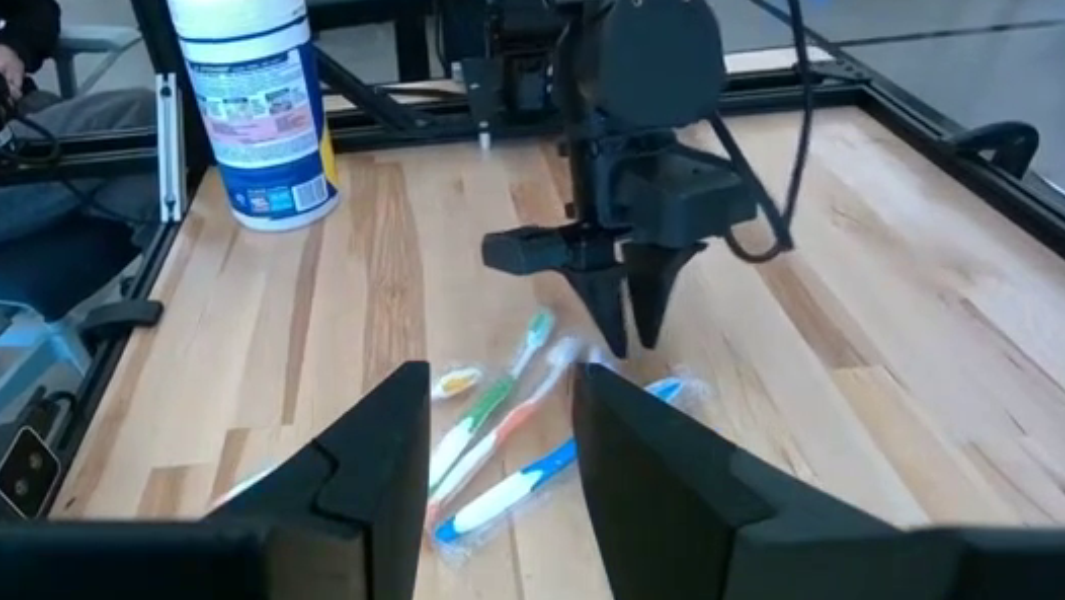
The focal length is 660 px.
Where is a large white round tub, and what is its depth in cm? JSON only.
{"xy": [254, 96], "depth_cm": 53.3}
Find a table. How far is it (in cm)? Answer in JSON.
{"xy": [258, 355], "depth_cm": 48.9}
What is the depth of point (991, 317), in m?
0.461
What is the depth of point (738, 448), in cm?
7.2
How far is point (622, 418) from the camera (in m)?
0.082
